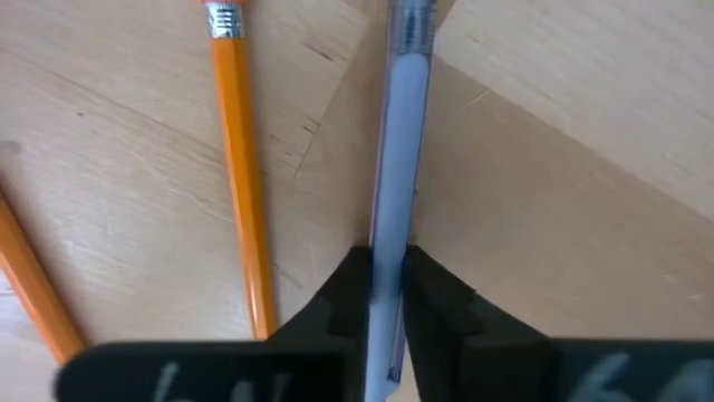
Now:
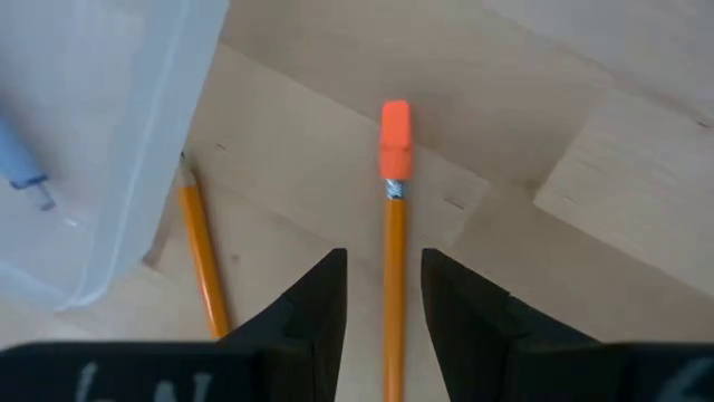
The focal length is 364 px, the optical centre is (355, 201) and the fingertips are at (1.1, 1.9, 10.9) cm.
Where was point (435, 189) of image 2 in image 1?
[288, 25]
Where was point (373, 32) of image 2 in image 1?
out of view
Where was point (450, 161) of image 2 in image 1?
out of view
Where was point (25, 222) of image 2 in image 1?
out of view
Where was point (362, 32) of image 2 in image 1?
out of view
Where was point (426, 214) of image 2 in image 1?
[278, 66]
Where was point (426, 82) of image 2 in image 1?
out of view
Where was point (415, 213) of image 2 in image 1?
[260, 64]
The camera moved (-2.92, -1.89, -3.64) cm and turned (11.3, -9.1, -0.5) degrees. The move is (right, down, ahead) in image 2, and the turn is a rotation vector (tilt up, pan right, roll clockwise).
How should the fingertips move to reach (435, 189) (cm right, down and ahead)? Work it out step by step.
Match in image 1: (288, 25)
Lens distortion: small
Without the rotation = (288, 25) rotated by (-11.3, 9.1, 0.5) degrees = (350, 109)
Parallax in x = 350 - 435 = -85 px
Pixels from centre = 350 - 355 = -5 px
Depth = (focal length · move right - pixels from centre · move ahead) / parallax = (364 · (-2.92) - (-5) · (-3.64)) / (-85) = (-1062.88 - 18.2) / (-85) = -1081.08 / (-85) = 12.7 cm
Right of the camera = (x - centre x) · depth / focal length = (435 - 355) · 12.7 / 364 = 2.8 cm
Down from the camera = (y - centre y) · depth / focal length = (189 - 201) · 12.7 / 364 = -0.4 cm
From the fingertips = (right, down, depth) - fingertips = (2.8, -0.4, 12.7) - (1.1, 1.9, 10.9) = (1.7, -2.3, 1.8) cm
Between the fingers? no
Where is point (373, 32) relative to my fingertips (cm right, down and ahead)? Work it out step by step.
Match in image 1: out of view, so can't triangulate
Estimated depth ≈ 11.8 cm
Right of the camera = (x - centre x) · depth / focal length = (373 - 355) · 11.8 / 364 = 0.6 cm
Down from the camera = (y - centre y) · depth / focal length = (32 - 201) · 11.8 / 364 = -5.5 cm
From the fingertips = (right, down, depth) - fingertips = (0.6, -5.5, 11.8) - (1.1, 1.9, 10.9) = (-0.5, -7.4, 0.9) cm
Between the fingers? no
